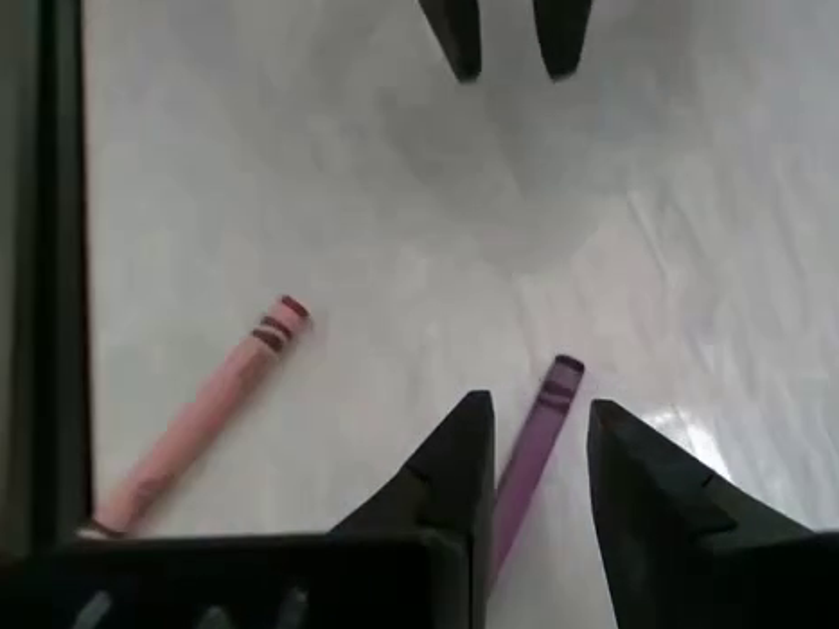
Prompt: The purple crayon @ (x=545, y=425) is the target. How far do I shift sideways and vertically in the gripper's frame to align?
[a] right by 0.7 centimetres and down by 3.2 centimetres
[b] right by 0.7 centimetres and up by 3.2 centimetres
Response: a

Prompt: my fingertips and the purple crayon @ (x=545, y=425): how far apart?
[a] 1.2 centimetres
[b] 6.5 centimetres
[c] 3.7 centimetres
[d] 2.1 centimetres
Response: b

